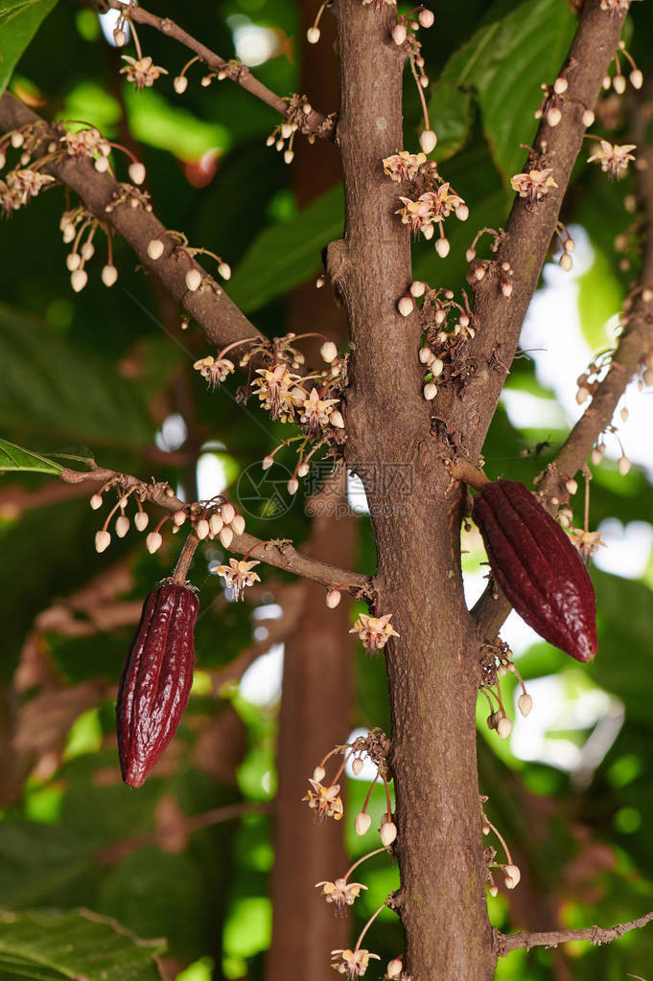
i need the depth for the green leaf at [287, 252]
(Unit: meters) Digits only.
0.739

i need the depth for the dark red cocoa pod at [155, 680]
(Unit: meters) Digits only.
0.497

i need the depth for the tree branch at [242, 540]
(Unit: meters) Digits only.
0.501

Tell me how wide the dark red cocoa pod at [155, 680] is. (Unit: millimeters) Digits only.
23

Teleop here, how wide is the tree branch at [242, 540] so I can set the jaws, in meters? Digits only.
0.007

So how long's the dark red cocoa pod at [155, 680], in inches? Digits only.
2.8

